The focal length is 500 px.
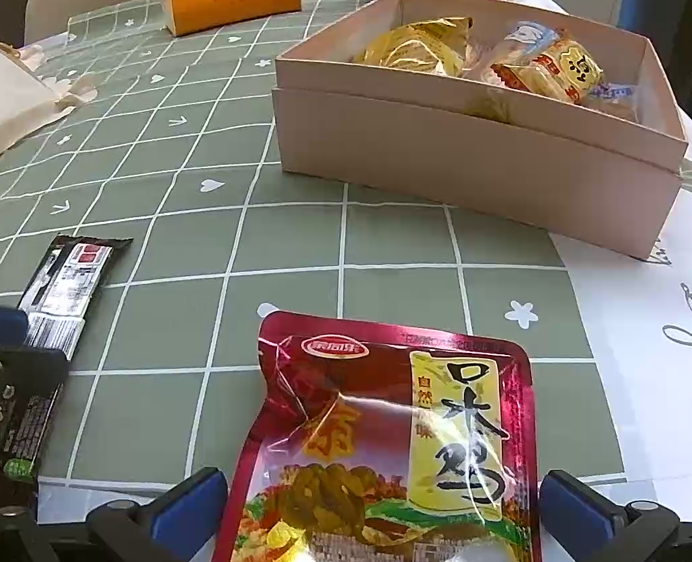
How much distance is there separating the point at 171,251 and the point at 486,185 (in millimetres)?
154

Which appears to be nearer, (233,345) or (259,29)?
(233,345)

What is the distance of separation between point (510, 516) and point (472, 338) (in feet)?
0.199

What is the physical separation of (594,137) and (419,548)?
6.99 inches

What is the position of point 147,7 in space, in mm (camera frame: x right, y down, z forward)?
(-295, -414, 624)

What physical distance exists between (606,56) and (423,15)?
0.144 meters

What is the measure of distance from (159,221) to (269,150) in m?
0.082

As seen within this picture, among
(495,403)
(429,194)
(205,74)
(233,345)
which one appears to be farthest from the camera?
(205,74)

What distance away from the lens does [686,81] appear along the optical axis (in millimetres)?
2365

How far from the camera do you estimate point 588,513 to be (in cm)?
8.9

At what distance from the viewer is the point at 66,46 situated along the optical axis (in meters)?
0.614

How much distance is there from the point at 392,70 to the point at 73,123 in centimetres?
30.3

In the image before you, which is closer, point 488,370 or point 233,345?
point 488,370

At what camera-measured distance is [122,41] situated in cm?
55.5

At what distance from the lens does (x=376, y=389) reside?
14.3cm

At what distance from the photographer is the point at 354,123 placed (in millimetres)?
240

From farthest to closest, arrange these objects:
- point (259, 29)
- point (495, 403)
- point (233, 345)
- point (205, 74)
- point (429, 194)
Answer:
1. point (259, 29)
2. point (205, 74)
3. point (429, 194)
4. point (233, 345)
5. point (495, 403)

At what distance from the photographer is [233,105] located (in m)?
0.351

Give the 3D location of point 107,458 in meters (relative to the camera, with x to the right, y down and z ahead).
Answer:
(-0.088, 0.061, 0.160)

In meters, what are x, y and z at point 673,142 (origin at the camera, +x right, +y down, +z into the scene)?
(0.137, -0.065, 0.176)

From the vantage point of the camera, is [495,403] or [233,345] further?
[233,345]

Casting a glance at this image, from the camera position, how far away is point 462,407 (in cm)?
13.7

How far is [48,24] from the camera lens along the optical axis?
1.136 metres
